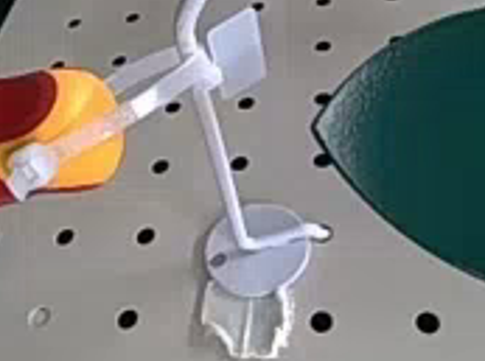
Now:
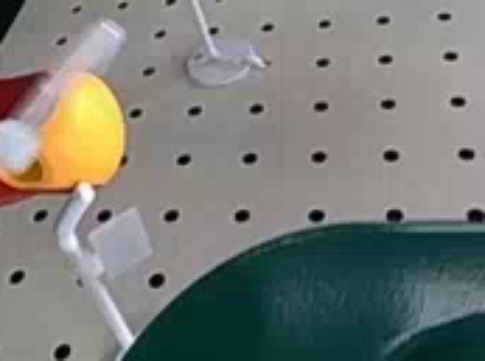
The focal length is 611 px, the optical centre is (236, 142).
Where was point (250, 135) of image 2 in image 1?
[320, 25]
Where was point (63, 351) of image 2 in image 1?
[146, 235]
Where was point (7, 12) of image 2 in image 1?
out of view
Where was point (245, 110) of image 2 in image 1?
[311, 3]
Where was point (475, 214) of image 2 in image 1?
out of view
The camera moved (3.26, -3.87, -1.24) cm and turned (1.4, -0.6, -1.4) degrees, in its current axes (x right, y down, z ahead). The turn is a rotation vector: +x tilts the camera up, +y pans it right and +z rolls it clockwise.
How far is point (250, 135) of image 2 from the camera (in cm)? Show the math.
In image 1: (320, 25)
Lens distortion: small
Corrected for the turn = (320, 25) rotated by (-1.4, 0.6, 1.4) degrees = (329, 42)
Disparity in y = 42 - 135 = -93 px
Pixels from centre = 42 - 142 = -100 px
Depth = (focal length * move down - pixels from centre * move ahead) / disparity = (611 * (-3.87) - (-100) * (-1.24)) / (-93) = (-2364.57 - 124) / (-93) = -2488.57 / (-93) = 26.8 cm
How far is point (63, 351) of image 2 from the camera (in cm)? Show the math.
In image 1: (146, 235)
Lens distortion: small
Corrected for the turn = (146, 235) rotated by (-1.4, 0.6, 1.4) degrees = (150, 248)
Disparity in y = 248 - 351 = -103 px
Pixels from centre = 248 - 142 = 106 px
Depth = (focal length * move down - pixels from centre * move ahead) / disparity = (611 * (-3.87) - 106 * (-1.24)) / (-103) = (-2364.57 - (-131.44)) / (-103) = -2233.13 / (-103) = 21.7 cm
